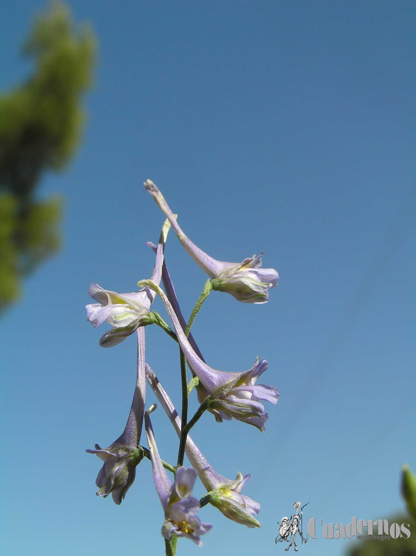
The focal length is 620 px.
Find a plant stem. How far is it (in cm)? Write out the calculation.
Location: (185, 377)
Opposite edges: (179, 465), (208, 280)
Size in the image = √((208 − 179)² + (465 − 280)²) = 187 px
Actual size ≈ 3.8 cm
Distance = focal length × actual size / size in the image = 620 × 3.8 / 187 = 12.6 cm
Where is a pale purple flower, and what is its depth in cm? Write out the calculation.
Location: (124, 443)
Opposite edges: (114, 501), (143, 328)
Size in the image = √((143 − 114)² + (501 − 328)²) = 175 px
Actual size ≈ 3.4 cm
Distance = focal length × actual size / size in the image = 620 × 3.4 / 175 = 12.0 cm
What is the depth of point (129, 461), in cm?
12.2
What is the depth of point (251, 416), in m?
0.117
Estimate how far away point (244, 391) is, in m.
0.118
